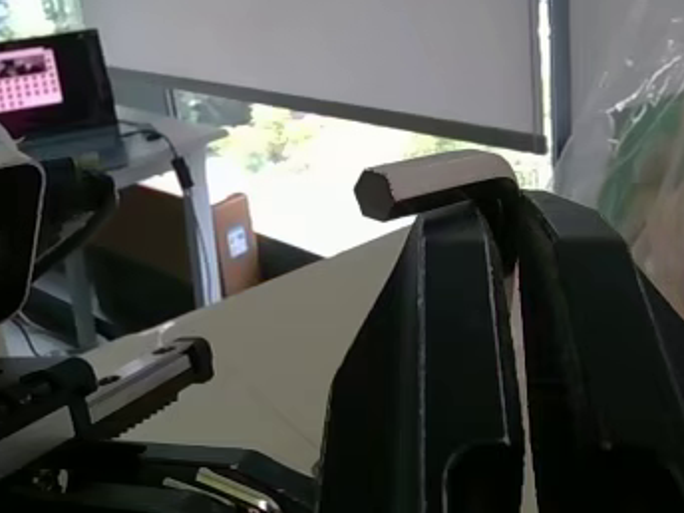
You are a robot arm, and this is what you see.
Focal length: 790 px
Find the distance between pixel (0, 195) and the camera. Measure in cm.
~16 centimeters.
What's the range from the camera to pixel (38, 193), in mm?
~164 millimeters.
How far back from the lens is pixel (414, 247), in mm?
~80 millimeters.
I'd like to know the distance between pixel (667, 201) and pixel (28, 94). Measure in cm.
~108 centimeters.
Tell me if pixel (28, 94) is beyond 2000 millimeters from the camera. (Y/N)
N.
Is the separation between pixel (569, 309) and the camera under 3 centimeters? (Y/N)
N.
